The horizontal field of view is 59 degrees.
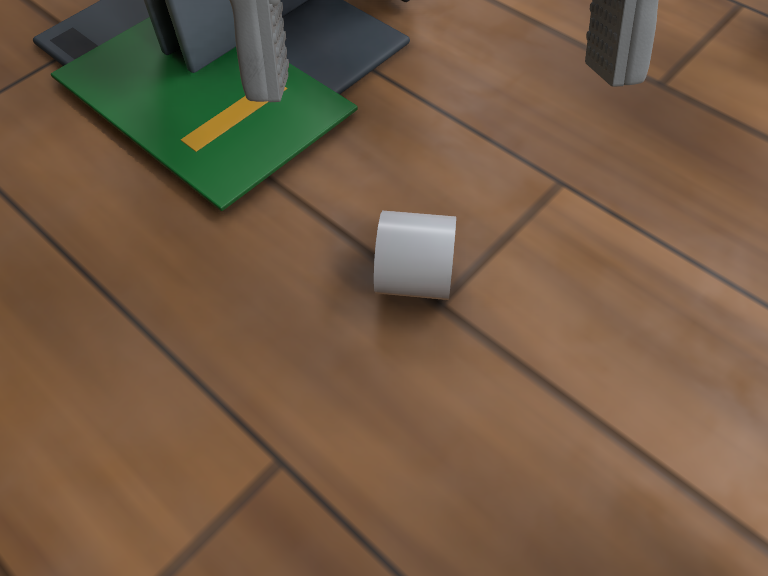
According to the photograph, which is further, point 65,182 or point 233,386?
point 65,182

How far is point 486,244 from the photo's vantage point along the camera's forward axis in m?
0.301

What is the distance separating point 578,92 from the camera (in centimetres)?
35.3

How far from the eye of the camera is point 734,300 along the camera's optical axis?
28.3 centimetres

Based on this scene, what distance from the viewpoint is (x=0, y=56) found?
0.378 metres

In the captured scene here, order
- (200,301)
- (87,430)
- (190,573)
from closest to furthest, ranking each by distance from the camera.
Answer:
(190,573), (87,430), (200,301)

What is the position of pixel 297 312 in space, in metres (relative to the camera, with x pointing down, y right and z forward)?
(0.010, -0.036, 0.284)

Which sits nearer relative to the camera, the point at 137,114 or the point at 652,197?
the point at 652,197

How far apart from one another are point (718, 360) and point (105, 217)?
0.271 meters

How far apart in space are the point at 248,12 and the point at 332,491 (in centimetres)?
16.0

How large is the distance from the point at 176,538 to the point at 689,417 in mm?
192

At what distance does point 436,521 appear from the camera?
0.237m

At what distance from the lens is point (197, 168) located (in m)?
0.320

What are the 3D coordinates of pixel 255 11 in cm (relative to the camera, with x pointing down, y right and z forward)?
(-7.4, -3.4, 18.2)

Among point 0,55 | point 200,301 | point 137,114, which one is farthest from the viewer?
point 0,55

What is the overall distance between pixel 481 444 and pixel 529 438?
0.059ft

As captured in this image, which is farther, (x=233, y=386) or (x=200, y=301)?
(x=200, y=301)

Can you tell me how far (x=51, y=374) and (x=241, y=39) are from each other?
6.41 inches

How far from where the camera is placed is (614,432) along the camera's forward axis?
0.831 ft

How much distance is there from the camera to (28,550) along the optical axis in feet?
0.769

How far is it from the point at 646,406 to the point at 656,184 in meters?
0.114

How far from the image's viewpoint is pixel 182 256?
30.1cm

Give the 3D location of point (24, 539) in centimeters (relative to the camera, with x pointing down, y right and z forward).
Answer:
(8.7, -12.5, 23.7)
